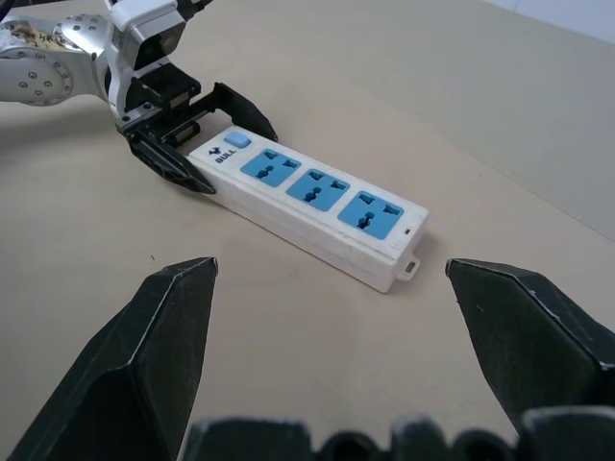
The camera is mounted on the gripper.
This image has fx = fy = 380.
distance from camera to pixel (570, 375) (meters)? Approximately 0.061 meters.
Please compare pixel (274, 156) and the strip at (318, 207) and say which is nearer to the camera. That's the strip at (318, 207).
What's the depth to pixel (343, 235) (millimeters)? Roughly 237 millimeters from the viewpoint.
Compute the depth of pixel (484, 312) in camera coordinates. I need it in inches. About 3.4 inches.
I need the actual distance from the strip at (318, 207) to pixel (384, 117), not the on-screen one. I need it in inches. 7.3 inches
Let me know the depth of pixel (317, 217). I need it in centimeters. The camera is 24.5 centimeters from pixel (317, 217).
